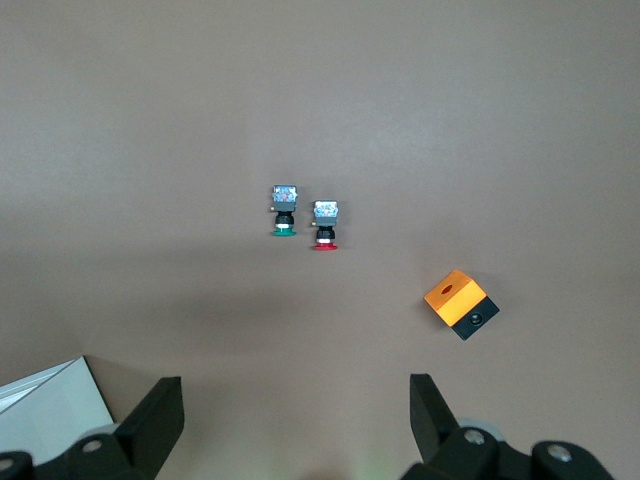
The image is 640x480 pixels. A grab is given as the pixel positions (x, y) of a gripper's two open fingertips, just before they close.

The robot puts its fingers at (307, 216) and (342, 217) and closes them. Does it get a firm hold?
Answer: Yes

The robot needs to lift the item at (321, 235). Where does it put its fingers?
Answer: [[307, 224], [342, 224]]

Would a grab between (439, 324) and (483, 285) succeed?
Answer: Yes

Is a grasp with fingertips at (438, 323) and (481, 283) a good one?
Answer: Yes

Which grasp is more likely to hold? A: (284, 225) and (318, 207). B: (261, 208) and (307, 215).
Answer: B

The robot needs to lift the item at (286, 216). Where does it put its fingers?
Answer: [[269, 209], [303, 209]]

